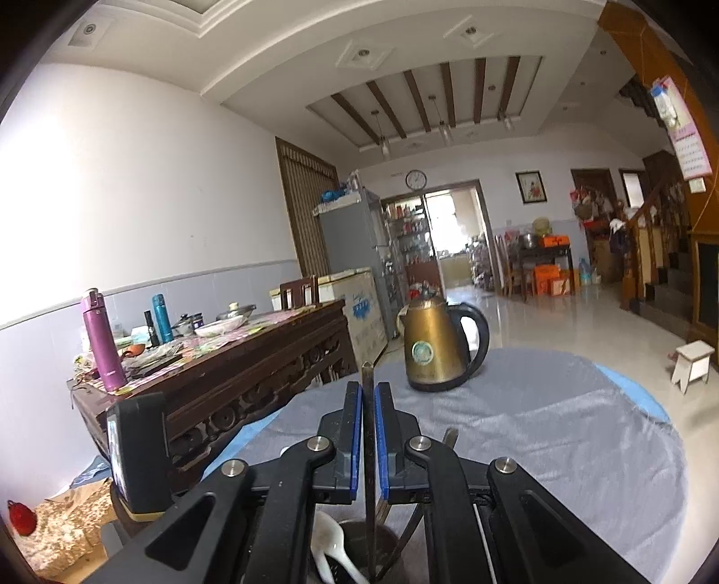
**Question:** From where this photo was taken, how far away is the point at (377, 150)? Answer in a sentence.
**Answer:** I'd say 3.87 m.

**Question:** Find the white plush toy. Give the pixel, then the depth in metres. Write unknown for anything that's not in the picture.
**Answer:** unknown

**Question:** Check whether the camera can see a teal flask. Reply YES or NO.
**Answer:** YES

